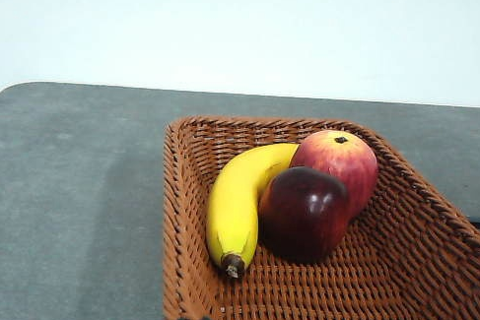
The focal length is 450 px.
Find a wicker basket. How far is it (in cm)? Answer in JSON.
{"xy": [397, 314], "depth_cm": 28.8}
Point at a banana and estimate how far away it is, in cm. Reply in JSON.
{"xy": [243, 178], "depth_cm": 34.5}
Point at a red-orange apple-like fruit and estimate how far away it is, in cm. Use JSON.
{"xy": [303, 204], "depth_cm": 29.9}
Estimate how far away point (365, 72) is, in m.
0.690
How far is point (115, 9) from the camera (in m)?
0.639
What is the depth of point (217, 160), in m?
0.433
